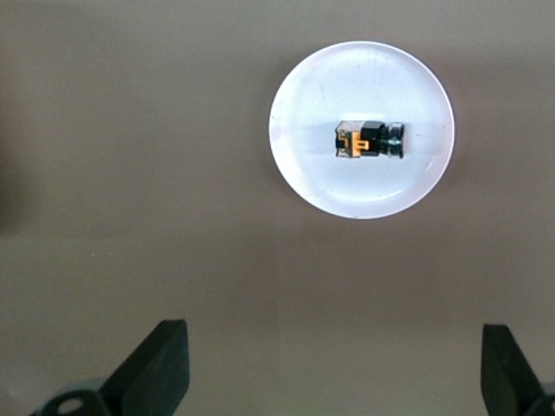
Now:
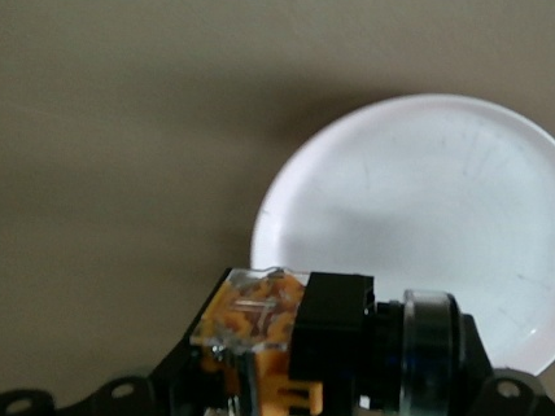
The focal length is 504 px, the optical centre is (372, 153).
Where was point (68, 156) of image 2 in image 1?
[171, 103]
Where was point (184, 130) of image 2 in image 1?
[226, 81]
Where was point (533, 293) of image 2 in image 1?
[427, 144]
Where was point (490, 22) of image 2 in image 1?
out of view
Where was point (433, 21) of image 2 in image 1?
[341, 3]
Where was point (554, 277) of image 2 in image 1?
[436, 133]
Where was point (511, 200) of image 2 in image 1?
[403, 93]
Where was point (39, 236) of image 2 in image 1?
[163, 148]
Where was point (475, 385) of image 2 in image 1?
on the gripper
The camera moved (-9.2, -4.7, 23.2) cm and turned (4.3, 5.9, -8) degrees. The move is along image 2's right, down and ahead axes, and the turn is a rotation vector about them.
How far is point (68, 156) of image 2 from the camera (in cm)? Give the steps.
In image 1: (171, 103)
Lens distortion: small
Corrected for the turn = (171, 103) rotated by (-4.3, -5.9, 8) degrees = (117, 107)
Parallax in x = 117 - 68 = 49 px
Pixels from centre = 117 - 372 = -255 px
Depth = (focal length * move right - pixels from centre * move ahead) / parallax = (504 * (-9.2) - (-255) * 23.2) / 49 = (-4636.8 - (-5916)) / 49 = 1279.2 / 49 = 26.1 cm
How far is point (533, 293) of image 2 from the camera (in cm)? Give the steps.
In image 1: (427, 144)
Lens distortion: small
Corrected for the turn = (427, 144) rotated by (-4.3, -5.9, 8) degrees = (373, 186)
Parallax in x = 373 - 533 = -160 px
Pixels from centre = 373 - 372 = 1 px
Depth = (focal length * move right - pixels from centre * move ahead) / parallax = (504 * (-9.2) - 1 * 23.2) / (-160) = (-4636.8 - 23.2) / (-160) = -4660 / (-160) = 29.1 cm
